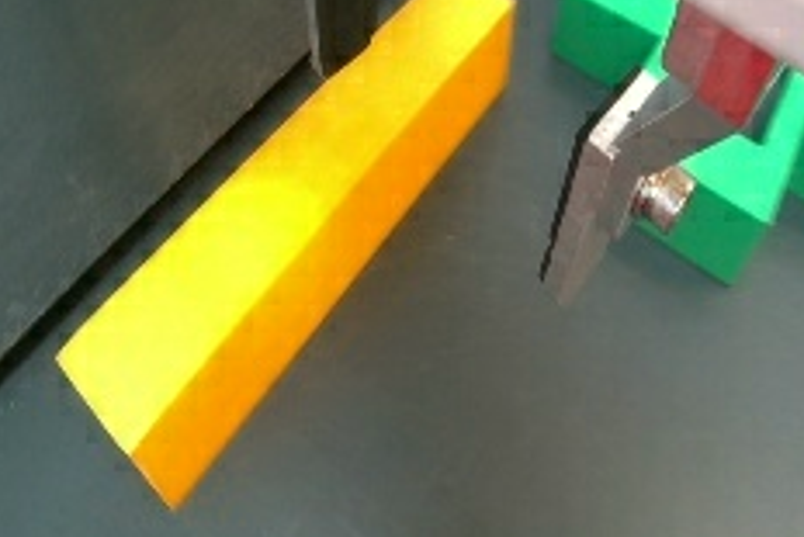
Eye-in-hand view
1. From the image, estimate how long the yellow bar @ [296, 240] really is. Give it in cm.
19.8 cm.
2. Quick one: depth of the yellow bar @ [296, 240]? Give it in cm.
17.8 cm.
